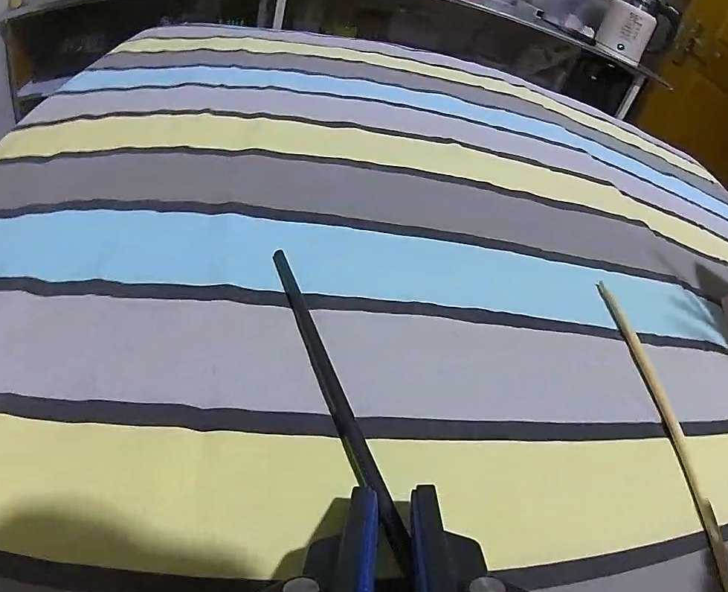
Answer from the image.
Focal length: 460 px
Give me the range from the camera to the pale wooden chopstick at pixel (680, 449).
A. 0.381 meters
B. 0.602 meters
C. 0.153 meters
D. 0.241 meters
Answer: C.
Of the two, the black chopstick at pixel (327, 382) and the striped cloth at pixel (251, 219), which one is farther back?
A. the black chopstick
B. the striped cloth
Answer: B.
Which is the more faraway one, the kettle at pixel (629, 22) or the surface at (504, 465)?
A. the kettle at pixel (629, 22)
B. the surface at (504, 465)
Answer: A.
The striped cloth at pixel (251, 219) is how far from the pale wooden chopstick at pixel (680, 449)?
A. 0.312 meters
B. 0.456 meters
C. 0.145 meters
D. 0.213 meters
Answer: D.
